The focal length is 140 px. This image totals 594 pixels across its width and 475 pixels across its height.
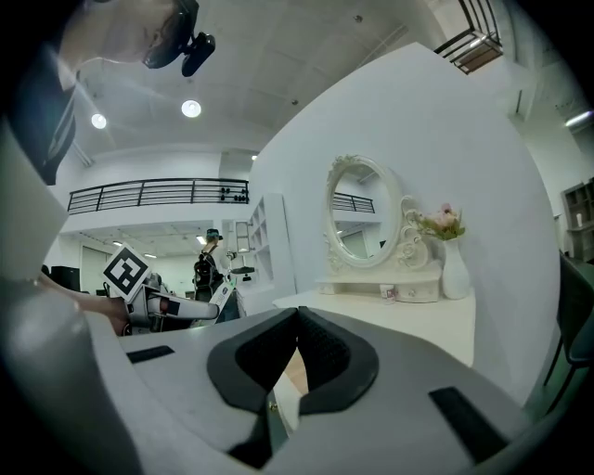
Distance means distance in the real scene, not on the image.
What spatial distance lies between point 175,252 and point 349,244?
600.6cm

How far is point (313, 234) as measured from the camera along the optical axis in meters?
1.218

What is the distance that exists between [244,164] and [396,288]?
518.1 centimetres

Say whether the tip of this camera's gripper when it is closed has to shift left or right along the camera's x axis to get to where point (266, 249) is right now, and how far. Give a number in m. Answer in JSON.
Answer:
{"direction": "left", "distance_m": 0.373}

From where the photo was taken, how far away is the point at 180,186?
9.769 feet

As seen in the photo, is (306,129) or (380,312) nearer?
(380,312)

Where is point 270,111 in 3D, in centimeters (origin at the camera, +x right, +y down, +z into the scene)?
(-88.8, -412.6, 360.2)

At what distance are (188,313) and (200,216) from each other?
3.645 metres

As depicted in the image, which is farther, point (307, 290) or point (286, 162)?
point (286, 162)

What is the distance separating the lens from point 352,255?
0.819m

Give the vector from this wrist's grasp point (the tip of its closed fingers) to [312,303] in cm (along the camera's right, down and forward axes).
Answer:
(8.5, 30.1, 61.1)

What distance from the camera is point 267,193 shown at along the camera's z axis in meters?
1.653

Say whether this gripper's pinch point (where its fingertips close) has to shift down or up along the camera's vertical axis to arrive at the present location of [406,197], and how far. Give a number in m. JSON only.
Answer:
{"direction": "up", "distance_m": 0.233}

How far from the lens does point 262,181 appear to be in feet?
8.112

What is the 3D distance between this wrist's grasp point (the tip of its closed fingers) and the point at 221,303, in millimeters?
201

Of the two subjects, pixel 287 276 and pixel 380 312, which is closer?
pixel 380 312

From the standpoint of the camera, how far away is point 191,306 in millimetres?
161

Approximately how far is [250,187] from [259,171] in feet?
2.923

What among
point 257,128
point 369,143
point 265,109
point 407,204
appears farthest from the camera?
point 257,128

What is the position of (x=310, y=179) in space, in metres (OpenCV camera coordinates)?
(0.113, -0.532, 1.203)

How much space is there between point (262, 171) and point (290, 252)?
5.921 feet

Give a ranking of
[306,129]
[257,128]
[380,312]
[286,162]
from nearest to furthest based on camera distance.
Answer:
1. [380,312]
2. [306,129]
3. [286,162]
4. [257,128]

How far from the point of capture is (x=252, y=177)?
3141 mm

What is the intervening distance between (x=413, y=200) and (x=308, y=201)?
871 mm

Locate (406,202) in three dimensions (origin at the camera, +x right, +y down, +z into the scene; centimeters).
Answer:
(47.0, -15.5, 50.6)

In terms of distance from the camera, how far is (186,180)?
10.023 feet

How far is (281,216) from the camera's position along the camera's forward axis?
1.659m
